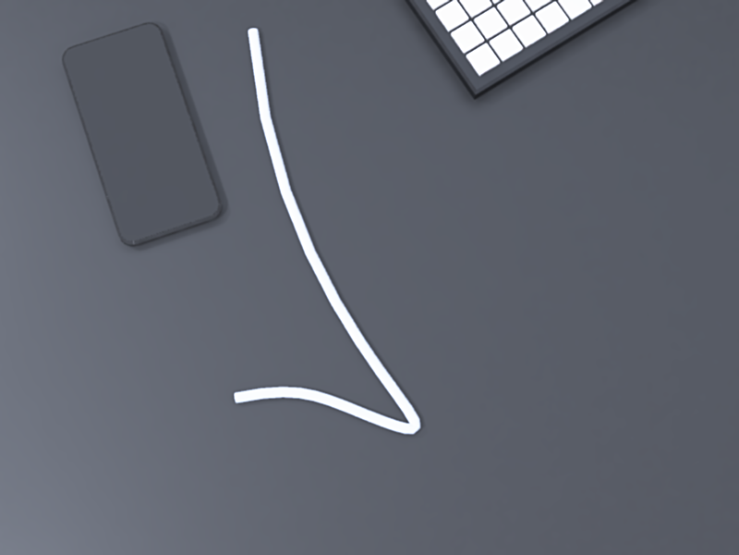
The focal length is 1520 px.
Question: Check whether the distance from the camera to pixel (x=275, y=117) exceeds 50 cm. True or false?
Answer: True.

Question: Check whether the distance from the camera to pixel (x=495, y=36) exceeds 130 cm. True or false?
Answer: False.

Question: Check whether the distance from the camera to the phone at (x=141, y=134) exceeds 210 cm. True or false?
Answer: False.

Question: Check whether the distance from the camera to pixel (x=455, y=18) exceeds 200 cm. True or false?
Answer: False.

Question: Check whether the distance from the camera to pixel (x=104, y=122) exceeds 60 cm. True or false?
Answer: True.

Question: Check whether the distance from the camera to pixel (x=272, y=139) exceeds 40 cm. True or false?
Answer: True.

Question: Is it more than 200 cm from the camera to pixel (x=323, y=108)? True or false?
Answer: False.

